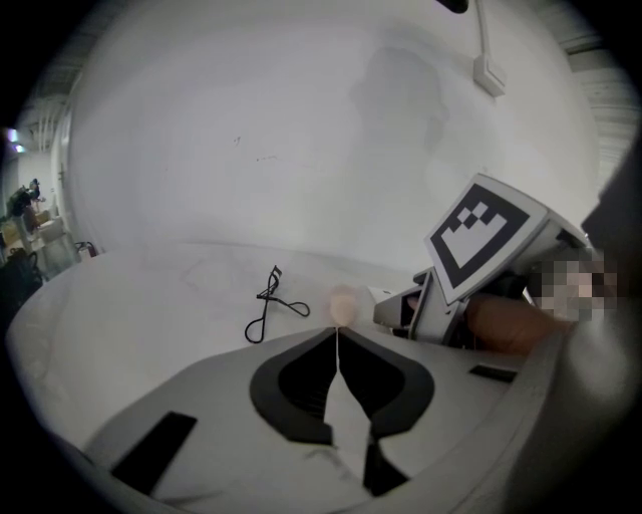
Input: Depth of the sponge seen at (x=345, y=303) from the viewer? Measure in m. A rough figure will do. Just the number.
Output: 0.18
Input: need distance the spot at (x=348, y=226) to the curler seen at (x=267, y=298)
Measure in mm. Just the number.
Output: 208
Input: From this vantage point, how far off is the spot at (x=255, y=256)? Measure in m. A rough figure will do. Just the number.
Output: 0.26
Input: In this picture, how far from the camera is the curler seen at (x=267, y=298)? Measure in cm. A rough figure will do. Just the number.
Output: 18
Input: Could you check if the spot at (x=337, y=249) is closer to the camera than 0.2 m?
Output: No
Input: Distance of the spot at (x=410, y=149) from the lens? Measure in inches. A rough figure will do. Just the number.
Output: 10
